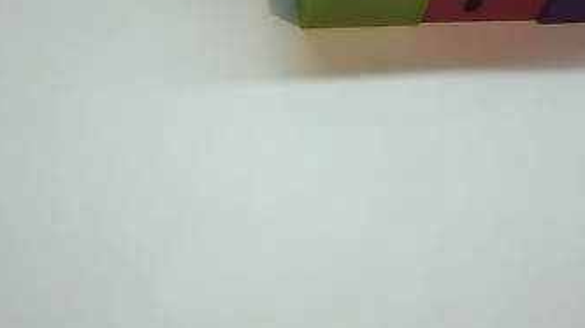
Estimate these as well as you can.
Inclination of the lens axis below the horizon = 58°
